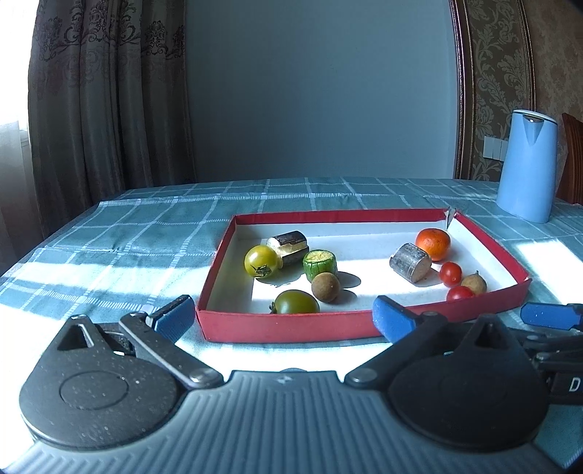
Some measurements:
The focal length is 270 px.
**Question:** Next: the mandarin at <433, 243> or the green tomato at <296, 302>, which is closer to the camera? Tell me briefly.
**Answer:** The green tomato, by the look of it.

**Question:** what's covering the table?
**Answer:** the table is covered with a blue-green cloth with pale lines in a check pattern.

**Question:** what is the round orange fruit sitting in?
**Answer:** a shallow tray with a red rim

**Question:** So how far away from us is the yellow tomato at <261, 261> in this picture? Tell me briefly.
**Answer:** Somewhere near 0.262 metres.

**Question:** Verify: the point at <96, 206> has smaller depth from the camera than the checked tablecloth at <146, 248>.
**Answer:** No.

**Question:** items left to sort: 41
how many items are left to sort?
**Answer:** 41 items

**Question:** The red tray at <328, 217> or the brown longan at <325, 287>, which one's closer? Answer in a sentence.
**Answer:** The brown longan is nearer the lens.

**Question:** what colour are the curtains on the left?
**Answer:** dark grey

